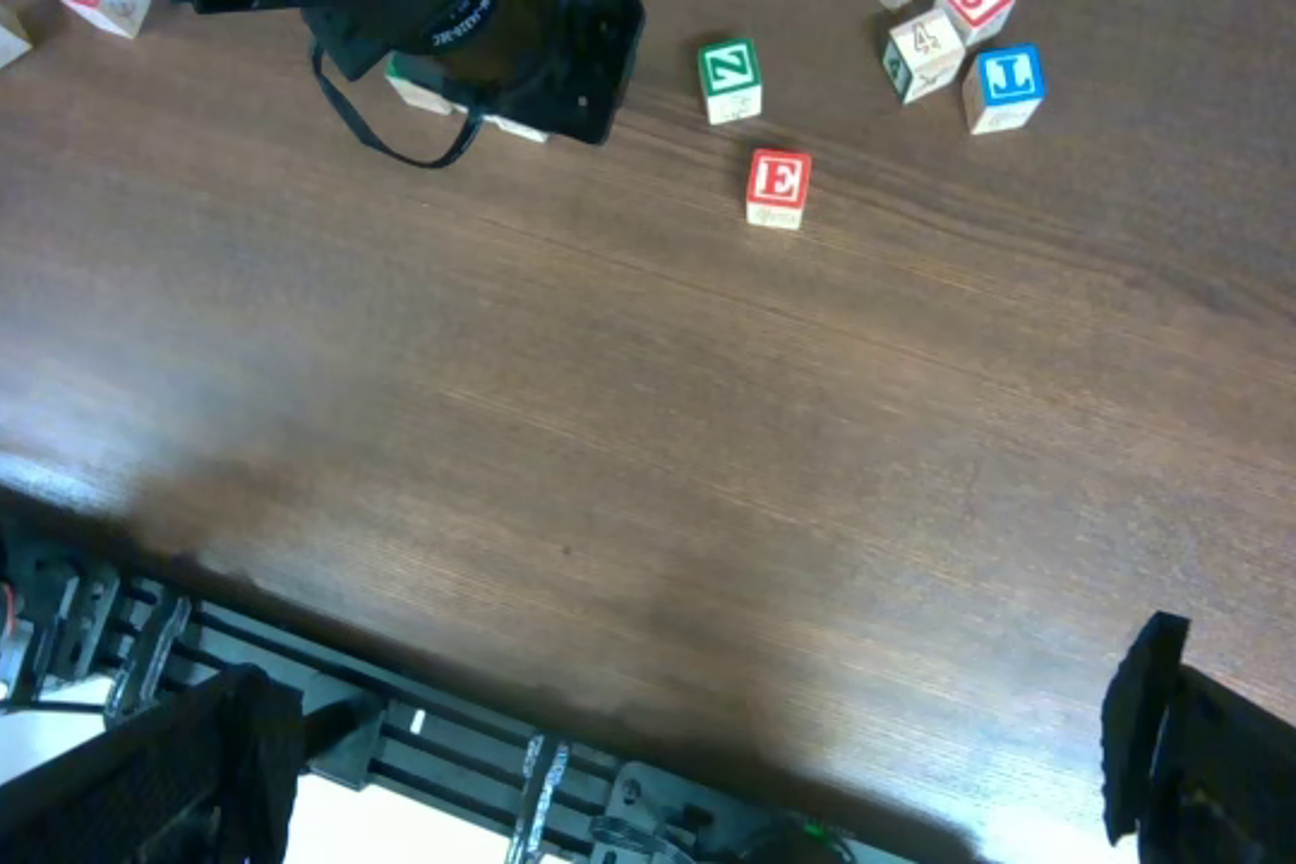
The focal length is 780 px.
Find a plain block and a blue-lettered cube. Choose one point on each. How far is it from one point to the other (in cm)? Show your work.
Plain block: at (922, 51), depth: about 41.2 cm
Blue-lettered cube: at (1002, 87), depth: about 40.5 cm
Difference across the image: about 4.5 cm
Depth difference = 41.2 - 40.5 = 0.7 cm
Straight-line distance = sqrt(difference across the image^2 + depth difference^2) = sqrt(4.5^2 + 0.7^2) = 4.6 cm
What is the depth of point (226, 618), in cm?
43.2
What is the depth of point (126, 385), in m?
0.472
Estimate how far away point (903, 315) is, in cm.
42.8
